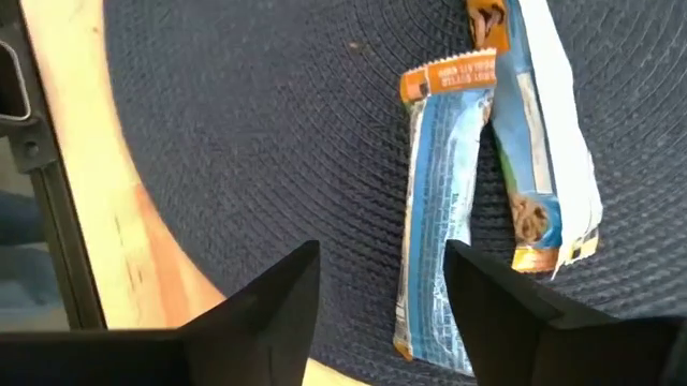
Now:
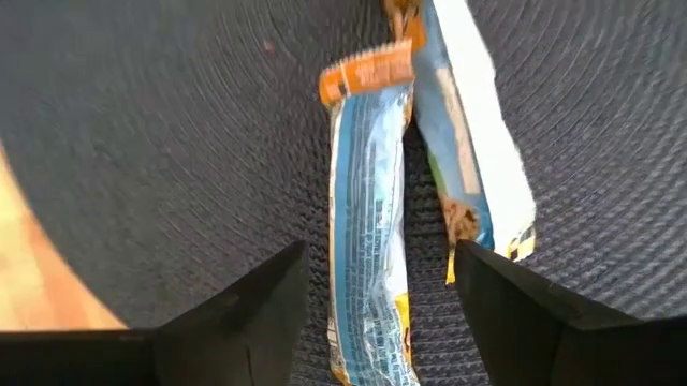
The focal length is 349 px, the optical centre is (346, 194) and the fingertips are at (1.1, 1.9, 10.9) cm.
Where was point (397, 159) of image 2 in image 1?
[475, 157]
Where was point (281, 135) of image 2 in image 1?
[361, 128]
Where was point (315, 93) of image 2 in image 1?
[394, 90]
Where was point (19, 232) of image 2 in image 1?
[132, 199]
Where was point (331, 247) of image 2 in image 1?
[406, 232]
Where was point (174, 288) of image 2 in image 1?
[256, 258]
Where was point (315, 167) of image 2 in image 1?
[389, 159]
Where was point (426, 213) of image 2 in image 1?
[492, 208]
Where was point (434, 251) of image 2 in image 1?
[496, 244]
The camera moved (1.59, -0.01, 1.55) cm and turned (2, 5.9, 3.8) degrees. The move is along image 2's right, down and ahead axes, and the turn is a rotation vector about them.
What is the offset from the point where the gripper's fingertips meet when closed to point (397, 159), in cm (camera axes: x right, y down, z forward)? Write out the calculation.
In image 1: (475, 157)
Lens distortion: small
Corrected for the turn = (475, 157) rotated by (-2, -5.9, -3.8) degrees = (433, 163)
Shift in x = 433 − 397 = 36 px
Pixels from centre = 433 − 346 = 87 px
Depth = (focal length × move right − pixels from centre × move ahead) ÷ shift = (349 × 1.59 − 87 × 1.55) ÷ 36 = (554.91 − 134.85) ÷ 36 = 420.06 ÷ 36 = 11.7 cm
Right of the camera = (x − centre x) × depth ÷ focal length = (397 − 346) × 11.7 ÷ 349 = 1.7 cm
Down from the camera = (y − centre y) × depth ÷ focal length = (159 − 194) × 11.7 ÷ 349 = -1.2 cm
Offset = (right, down, depth) − fingertips = (1.7, -1.2, 11.7) − (1.1, 1.9, 10.9) = (0.6, -3.1, 0.8) cm
If I closed now, would that point be between the fingertips? no
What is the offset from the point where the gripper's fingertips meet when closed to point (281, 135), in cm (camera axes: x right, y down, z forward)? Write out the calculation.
In image 1: (361, 128)
Lens distortion: small
Corrected for the turn = (361, 128) rotated by (-2, -5.9, -3.8) degrees = (321, 141)
Shift in x = 321 − 281 = 40 px
Pixels from centre = 321 − 346 = -25 px
Depth = (focal length × move right − pixels from centre × move ahead) ÷ shift = (349 × 1.59 − (-25) × 1.55) ÷ 40 = (554.91 − (-38.75)) ÷ 40 = 593.66 ÷ 40 = 14.8 cm
Right of the camera = (x − centre x) × depth ÷ focal length = (281 − 346) × 14.8 ÷ 349 = -2.8 cm
Down from the camera = (y − centre y) × depth ÷ focal length = (135 − 194) × 14.8 ÷ 349 = -2.5 cm
Offset = (right, down, depth) − fingertips = (-2.8, -2.5, 14.8) − (1.1, 1.9, 10.9) = (-3.9, -4.4, 3.9) cm
If I closed now, would that point be between the fingertips? no
